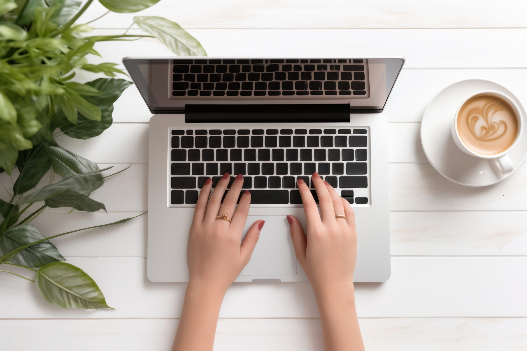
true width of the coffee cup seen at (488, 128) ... 94 mm
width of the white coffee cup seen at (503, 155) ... 89 mm
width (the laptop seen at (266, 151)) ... 321 mm
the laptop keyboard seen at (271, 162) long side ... 272 mm
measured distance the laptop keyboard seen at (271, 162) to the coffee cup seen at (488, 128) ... 287 mm
